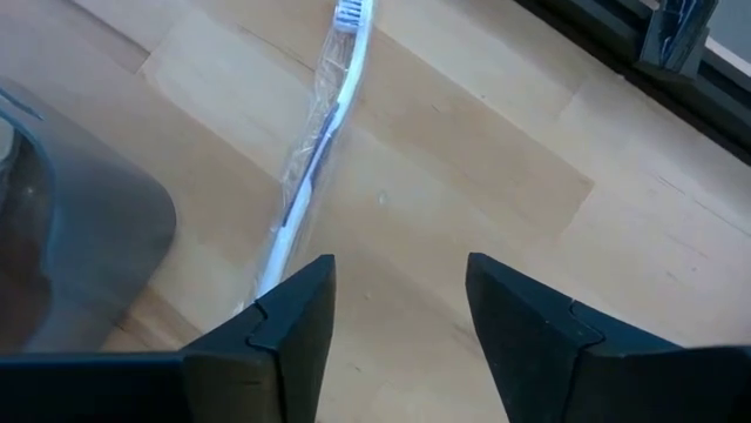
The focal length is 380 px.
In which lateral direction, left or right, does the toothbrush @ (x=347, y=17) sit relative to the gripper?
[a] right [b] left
b
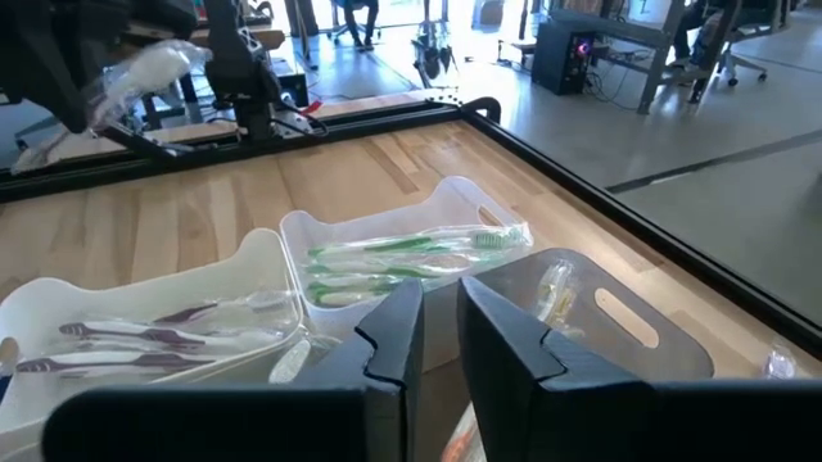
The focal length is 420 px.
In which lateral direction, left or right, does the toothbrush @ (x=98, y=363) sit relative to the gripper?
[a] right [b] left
b
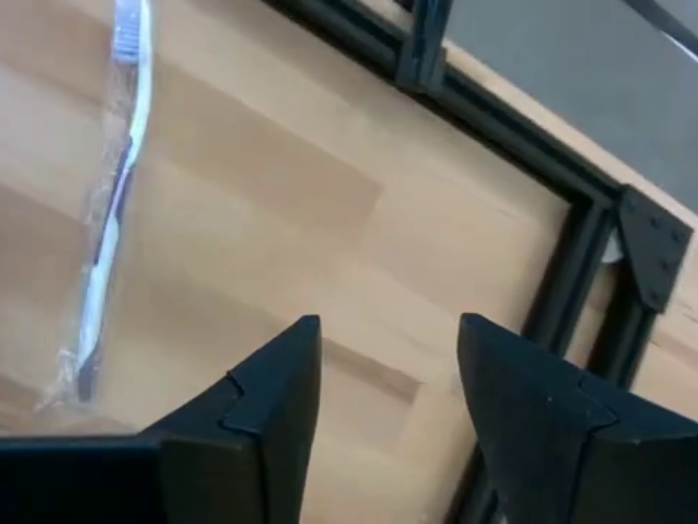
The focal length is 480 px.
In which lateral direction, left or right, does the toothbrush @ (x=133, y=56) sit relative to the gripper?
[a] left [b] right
a
